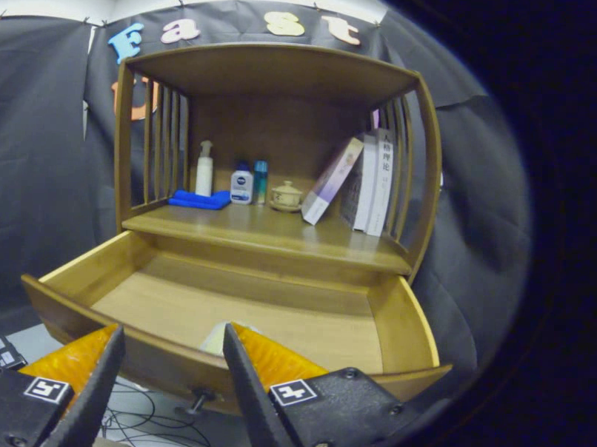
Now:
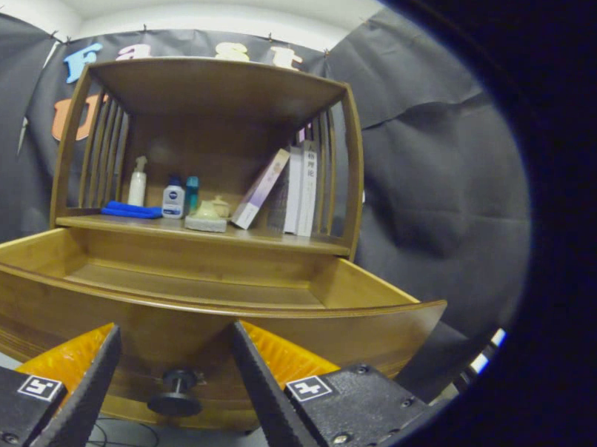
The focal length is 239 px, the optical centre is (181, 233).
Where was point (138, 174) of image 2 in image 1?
[204, 159]
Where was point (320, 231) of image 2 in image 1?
[390, 234]
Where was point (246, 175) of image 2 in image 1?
[318, 157]
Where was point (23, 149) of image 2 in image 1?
[88, 130]
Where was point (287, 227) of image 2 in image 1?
[358, 224]
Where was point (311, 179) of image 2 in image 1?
[386, 174]
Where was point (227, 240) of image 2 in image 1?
[288, 254]
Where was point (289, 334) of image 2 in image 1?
hidden
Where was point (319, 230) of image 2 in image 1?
[389, 232]
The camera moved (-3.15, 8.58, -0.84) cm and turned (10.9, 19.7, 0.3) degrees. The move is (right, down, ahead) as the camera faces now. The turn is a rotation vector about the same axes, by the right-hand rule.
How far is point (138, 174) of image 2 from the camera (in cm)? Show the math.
Same point in image 1: (204, 159)
Lens distortion: too large to triangulate
Depth ~ 67.5 cm
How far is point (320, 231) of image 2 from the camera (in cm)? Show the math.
Same point in image 1: (390, 234)
Lens distortion: too large to triangulate
Depth ~ 48.6 cm
